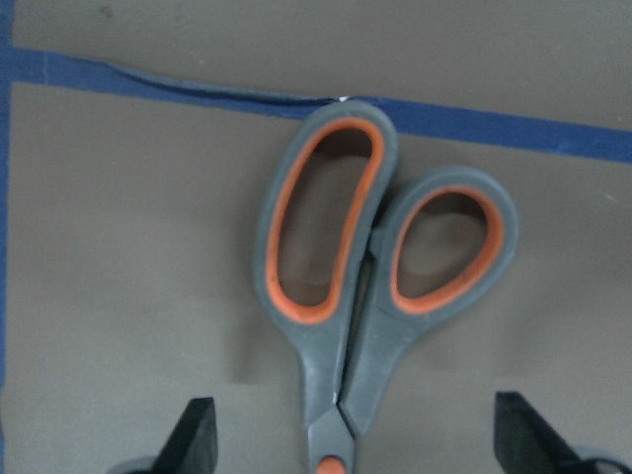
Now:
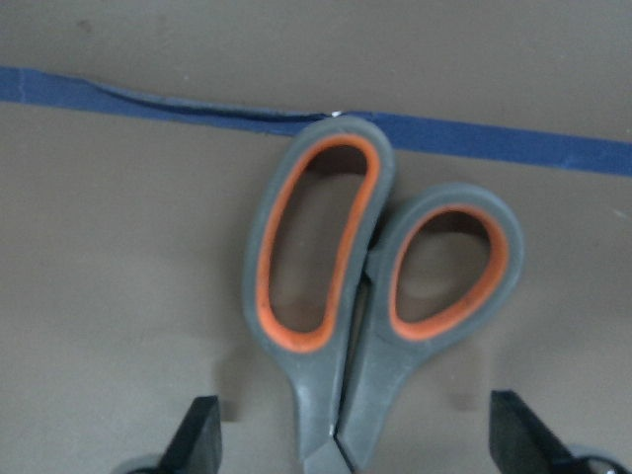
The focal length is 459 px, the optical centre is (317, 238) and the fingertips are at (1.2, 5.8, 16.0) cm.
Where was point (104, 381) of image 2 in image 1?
[121, 351]
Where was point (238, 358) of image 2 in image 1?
[247, 328]
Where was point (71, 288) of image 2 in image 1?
[91, 262]
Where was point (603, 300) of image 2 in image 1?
[593, 278]
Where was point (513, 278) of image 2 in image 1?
[507, 257]
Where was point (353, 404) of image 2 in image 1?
[355, 373]
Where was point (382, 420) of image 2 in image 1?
[383, 388]
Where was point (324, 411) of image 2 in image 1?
[328, 379]
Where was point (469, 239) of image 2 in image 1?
[467, 219]
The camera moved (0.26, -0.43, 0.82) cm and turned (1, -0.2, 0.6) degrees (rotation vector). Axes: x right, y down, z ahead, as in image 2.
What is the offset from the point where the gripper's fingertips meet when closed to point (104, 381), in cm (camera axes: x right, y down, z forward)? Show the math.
Match in image 1: (121, 351)
Lens distortion: small
With the camera's turn undone = (121, 351) rotated by (-1, 0.2, -0.6) degrees = (123, 361)
Disparity in y = 361 - 381 = -20 px
Pixels from centre = 361 - 238 = 123 px
Depth = (focal length * move down - pixels from centre * move ahead) / disparity = (459 * (-0.43) - 123 * 0.82) / (-20) = (-197.37 - 100.86) / (-20) = -298.23 / (-20) = 14.9 cm
Right of the camera = (x - centre x) * depth / focal length = (104 - 317) * 14.9 / 459 = -6.9 cm
Down from the camera = (y - centre y) * depth / focal length = (381 - 238) * 14.9 / 459 = 4.6 cm
From the fingertips = (right, down, depth) - fingertips = (-6.9, 4.6, 14.9) - (1.2, 5.8, 16.0) = (-8.1, -1.2, -1.1) cm
If I closed now, would that point be between the fingertips? no
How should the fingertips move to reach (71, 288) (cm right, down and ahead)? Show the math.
Match in image 1: (91, 262)
Lens distortion: small
With the camera's turn undone = (91, 262) rotated by (-1, 0.2, -0.6) degrees = (93, 272)
Disparity in x = 93 - 71 = 22 px
Pixels from centre = 93 - 317 = -224 px
Depth = (focal length * move right - pixels from centre * move ahead) / disparity = (459 * 0.26 - (-224) * 0.82) / 22 = (119.34 - (-183.68)) / 22 = 303.02 / 22 = 13.8 cm
Right of the camera = (x - centre x) * depth / focal length = (71 - 317) * 13.8 / 459 = -7.4 cm
Down from the camera = (y - centre y) * depth / focal length = (288 - 238) * 13.8 / 459 = 1.5 cm
From the fingertips = (right, down, depth) - fingertips = (-7.4, 1.5, 13.8) - (1.2, 5.8, 16.0) = (-8.6, -4.3, -2.2) cm
If I closed now, would that point be between the fingertips? no
